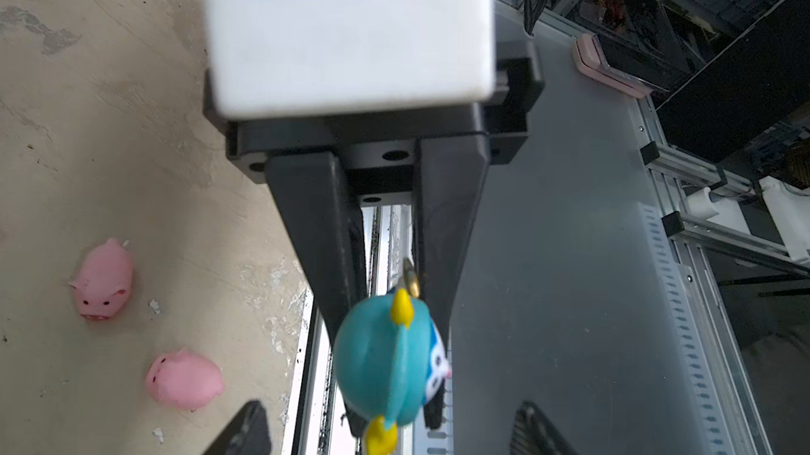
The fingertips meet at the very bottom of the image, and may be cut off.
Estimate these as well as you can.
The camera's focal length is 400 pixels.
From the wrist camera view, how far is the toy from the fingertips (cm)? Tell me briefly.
Straight-line range from the fingertips to the toy: 1.6 centimeters.
